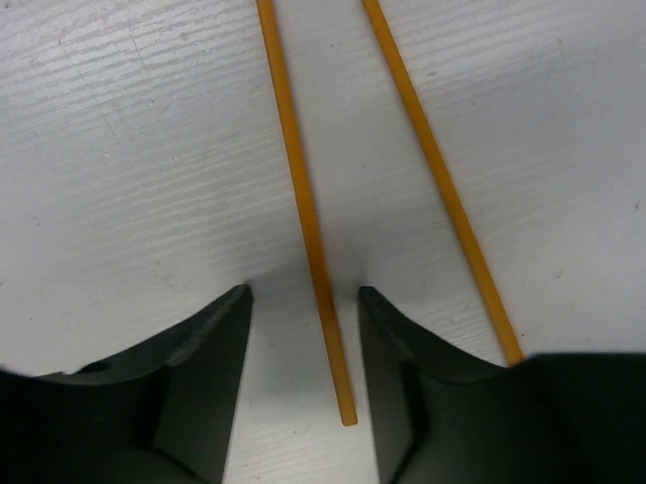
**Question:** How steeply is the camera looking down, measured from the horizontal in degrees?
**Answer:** 69°.

